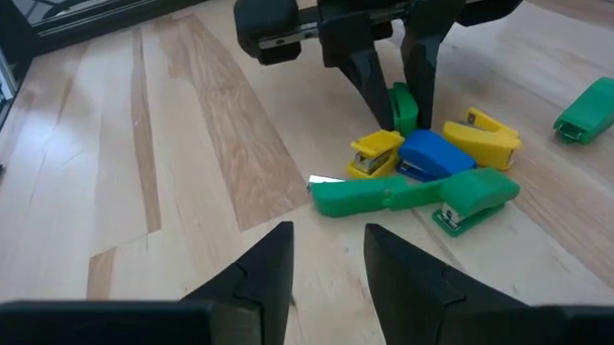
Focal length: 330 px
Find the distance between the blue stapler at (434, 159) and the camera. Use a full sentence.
The camera depth at the blue stapler at (434, 159) is 16.9 cm.
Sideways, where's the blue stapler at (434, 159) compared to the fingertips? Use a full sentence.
In the left-right direction, the blue stapler at (434, 159) is displaced from the claw by 5.9 cm to the right.
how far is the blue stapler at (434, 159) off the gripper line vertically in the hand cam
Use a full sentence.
In the gripper's own frame, the blue stapler at (434, 159)'s up/down displacement from the approach line is 0.6 cm up.
